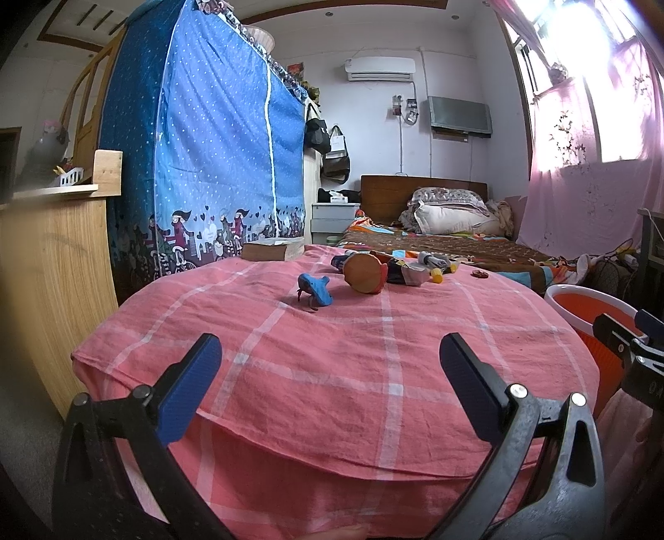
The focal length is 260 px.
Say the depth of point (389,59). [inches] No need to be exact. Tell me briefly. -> Along the camera's viewing axis, point (389,59) is 83 inches out.
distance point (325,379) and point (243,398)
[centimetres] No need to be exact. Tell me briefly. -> Taking depth into account, point (325,379) and point (243,398) are 5 centimetres apart.
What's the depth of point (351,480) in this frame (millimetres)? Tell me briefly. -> The distance from the camera to point (351,480) is 92 millimetres.
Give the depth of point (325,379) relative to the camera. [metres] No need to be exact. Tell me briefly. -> From where the picture was taken, point (325,379) is about 0.15 metres away.
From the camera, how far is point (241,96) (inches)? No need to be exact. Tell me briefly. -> Measured from the camera, point (241,96) is 38 inches away.
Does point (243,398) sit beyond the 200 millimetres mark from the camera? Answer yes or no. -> no
